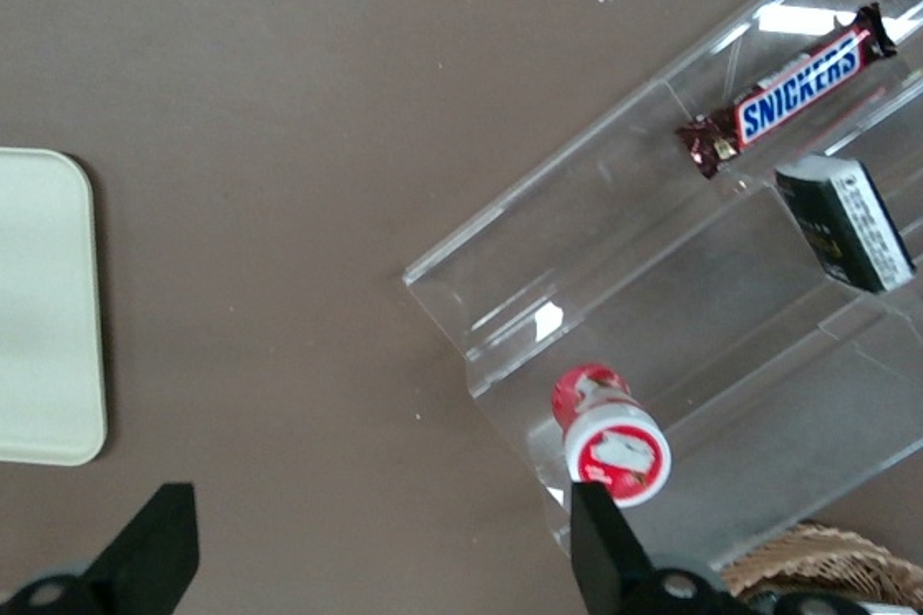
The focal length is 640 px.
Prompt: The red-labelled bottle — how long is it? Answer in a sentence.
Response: The longest visible dimension of the red-labelled bottle is 0.090 m.

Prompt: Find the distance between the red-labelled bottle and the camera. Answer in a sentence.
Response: From the viewpoint of this photo, the red-labelled bottle is 0.339 m away.

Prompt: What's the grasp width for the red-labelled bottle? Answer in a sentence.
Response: The red-labelled bottle is roughly 0.051 m across.

